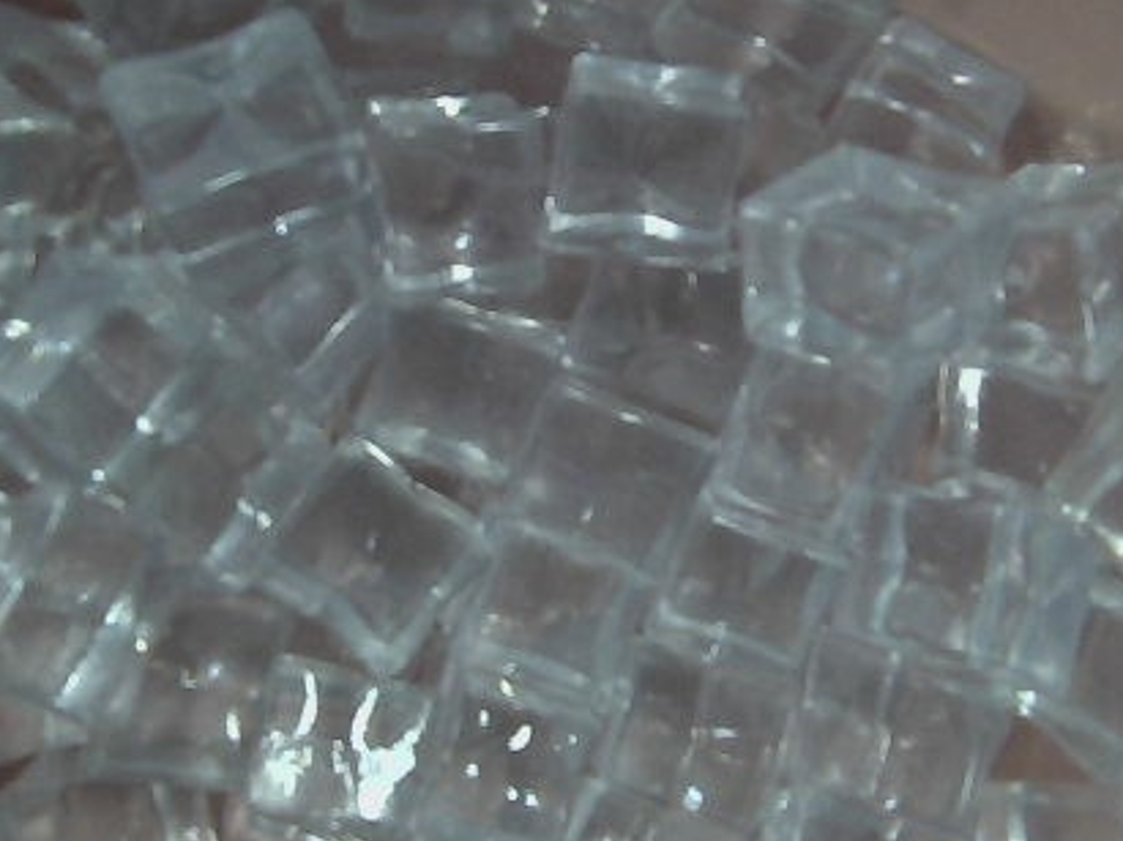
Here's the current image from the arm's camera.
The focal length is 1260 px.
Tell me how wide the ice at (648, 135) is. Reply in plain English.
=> The ice at (648, 135) is approximately 0.023 m in width.
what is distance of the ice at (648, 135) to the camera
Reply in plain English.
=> Relative to the camera, the ice at (648, 135) sits at a depth of 0.154 m.
